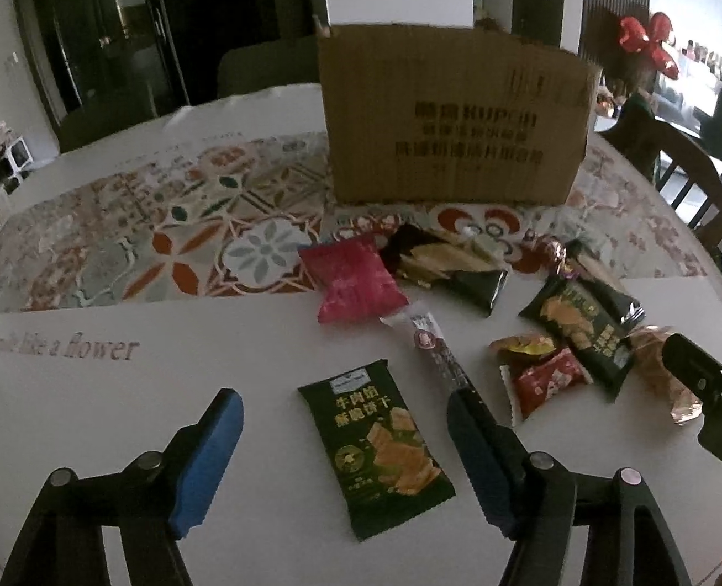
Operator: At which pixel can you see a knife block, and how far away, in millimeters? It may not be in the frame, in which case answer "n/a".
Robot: n/a
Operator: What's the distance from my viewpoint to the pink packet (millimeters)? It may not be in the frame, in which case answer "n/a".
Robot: Around 208 mm.
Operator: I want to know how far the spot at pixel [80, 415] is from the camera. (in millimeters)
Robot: I'd say 169 mm.
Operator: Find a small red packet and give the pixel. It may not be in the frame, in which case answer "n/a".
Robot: [548, 380]
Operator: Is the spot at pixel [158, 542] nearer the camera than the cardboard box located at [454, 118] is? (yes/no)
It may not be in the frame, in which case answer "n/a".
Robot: Yes.
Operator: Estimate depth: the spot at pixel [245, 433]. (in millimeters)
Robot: Close to 168 mm.
